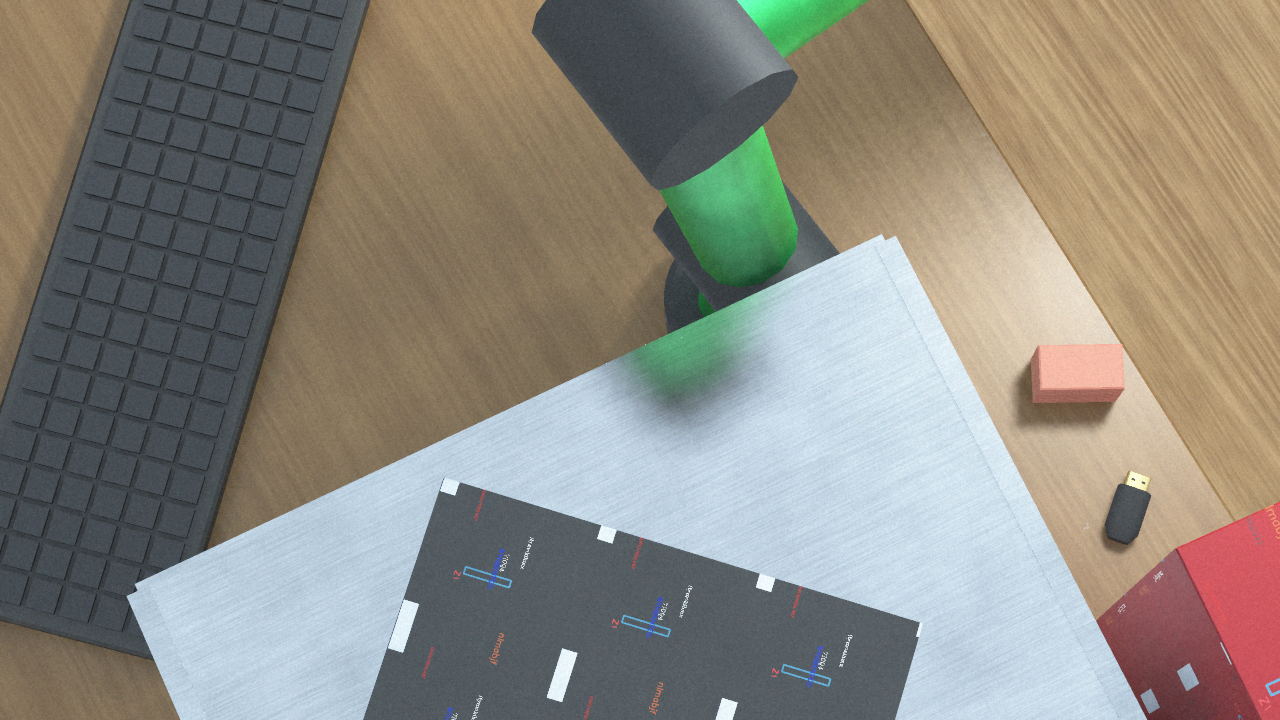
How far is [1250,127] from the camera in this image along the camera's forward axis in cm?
227.4

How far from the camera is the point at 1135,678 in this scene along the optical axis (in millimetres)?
1321

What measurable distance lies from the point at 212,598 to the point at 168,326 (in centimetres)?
32.0

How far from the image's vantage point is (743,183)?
3.677 feet

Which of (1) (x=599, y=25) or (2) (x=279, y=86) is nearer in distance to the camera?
(1) (x=599, y=25)

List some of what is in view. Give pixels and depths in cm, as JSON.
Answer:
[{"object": "keyboard", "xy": [161, 301], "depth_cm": 147.7}]

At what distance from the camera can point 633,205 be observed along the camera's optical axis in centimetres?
150.2

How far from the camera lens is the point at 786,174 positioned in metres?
1.505

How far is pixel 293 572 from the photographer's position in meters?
1.189

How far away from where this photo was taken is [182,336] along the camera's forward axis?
4.832ft

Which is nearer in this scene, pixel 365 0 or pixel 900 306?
pixel 900 306

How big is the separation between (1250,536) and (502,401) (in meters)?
0.482

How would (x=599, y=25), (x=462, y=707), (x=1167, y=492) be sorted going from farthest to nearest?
(x=1167, y=492) > (x=462, y=707) > (x=599, y=25)

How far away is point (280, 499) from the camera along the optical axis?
1.468 m

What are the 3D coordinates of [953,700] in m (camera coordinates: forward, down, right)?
(1.171, 0.148, 0.136)

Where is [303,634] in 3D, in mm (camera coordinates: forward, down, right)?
(1183, 120, -147)

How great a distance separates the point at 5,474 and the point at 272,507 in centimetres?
14.4

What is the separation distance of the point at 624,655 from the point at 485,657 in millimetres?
60
